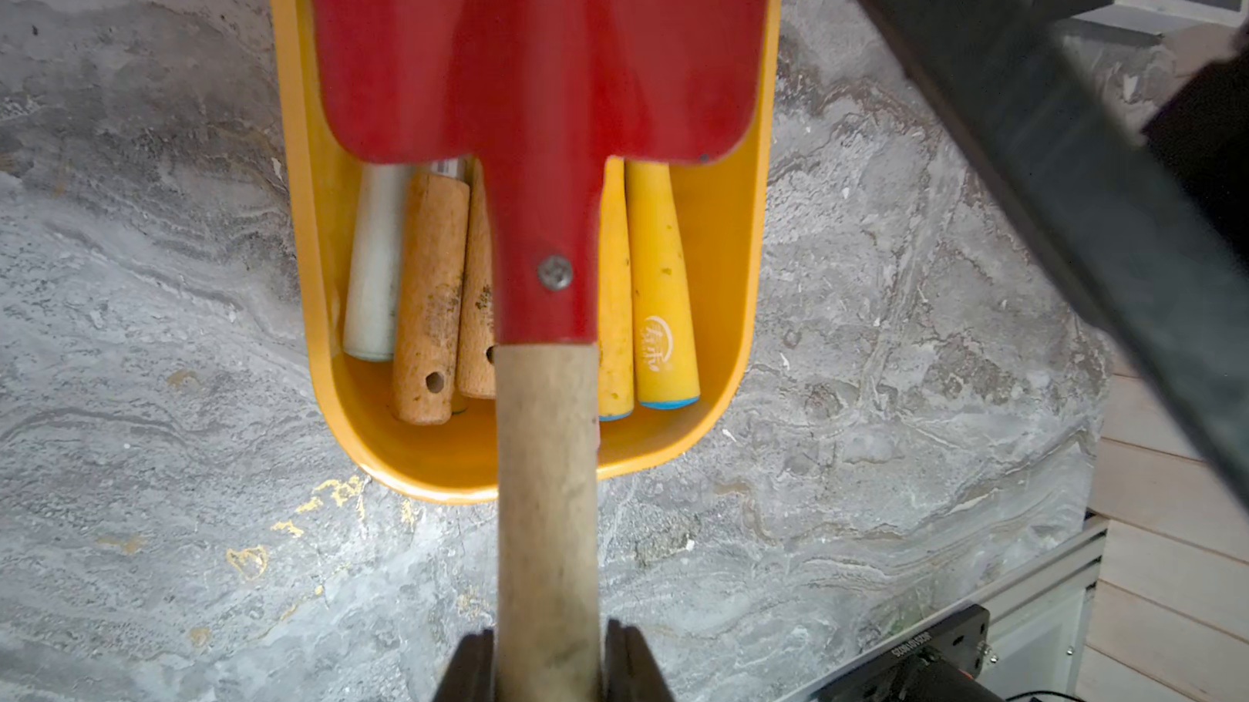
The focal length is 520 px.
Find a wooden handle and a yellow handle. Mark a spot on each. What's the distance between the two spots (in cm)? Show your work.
Wooden handle: pixel (548, 648), depth ≈ 7.4 cm
Yellow handle: pixel (666, 369), depth ≈ 20.3 cm
Offset across the image ≈ 5.7 cm
Depth offset = 20.3 - 7.4 = 12.9 cm
Total distance = √(offset across the image² + depth offset²) = √(5.7² + 12.9²) = 14.1 cm
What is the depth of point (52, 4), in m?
0.16
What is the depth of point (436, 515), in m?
0.24
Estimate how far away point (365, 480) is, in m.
0.22
